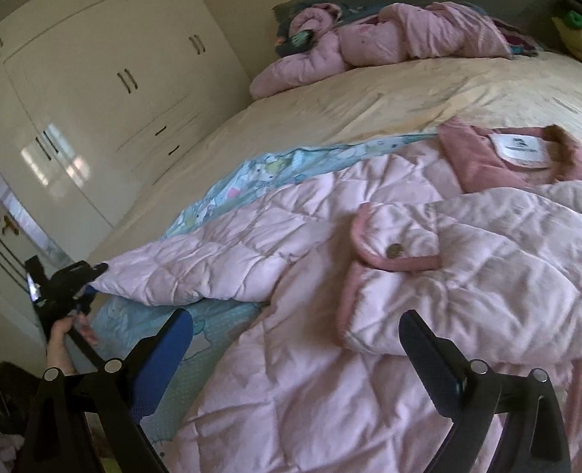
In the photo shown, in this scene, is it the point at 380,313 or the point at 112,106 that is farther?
the point at 112,106

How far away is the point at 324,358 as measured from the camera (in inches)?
6.86

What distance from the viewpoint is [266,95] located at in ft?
4.022

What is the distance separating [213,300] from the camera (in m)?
0.306

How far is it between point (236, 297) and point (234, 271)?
0.026m

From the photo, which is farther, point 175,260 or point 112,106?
point 112,106

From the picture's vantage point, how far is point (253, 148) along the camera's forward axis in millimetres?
694

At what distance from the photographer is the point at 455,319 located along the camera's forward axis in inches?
4.78

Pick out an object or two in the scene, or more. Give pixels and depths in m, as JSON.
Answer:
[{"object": "pink quilted jacket", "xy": [298, 384], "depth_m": 0.166}]

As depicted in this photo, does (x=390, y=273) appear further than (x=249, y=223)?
No

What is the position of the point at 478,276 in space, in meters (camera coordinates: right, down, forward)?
(0.123, 0.025, 0.132)

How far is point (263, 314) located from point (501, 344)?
0.198 metres

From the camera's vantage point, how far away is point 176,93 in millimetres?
1771

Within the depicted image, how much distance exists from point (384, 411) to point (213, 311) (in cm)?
22.8

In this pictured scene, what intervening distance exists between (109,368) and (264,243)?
0.714ft

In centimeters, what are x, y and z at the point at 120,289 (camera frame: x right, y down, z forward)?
(-27.3, 8.3, 33.5)

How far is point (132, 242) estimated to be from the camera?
24.38 inches

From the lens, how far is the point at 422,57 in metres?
0.785
